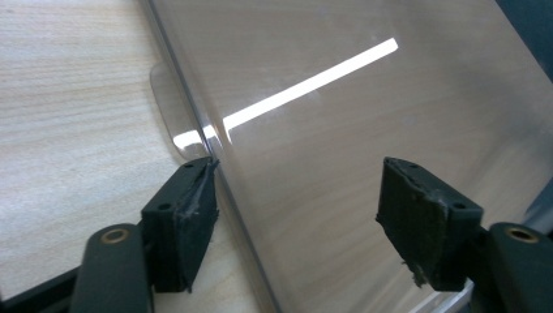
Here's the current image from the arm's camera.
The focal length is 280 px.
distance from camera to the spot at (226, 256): 10.3 cm
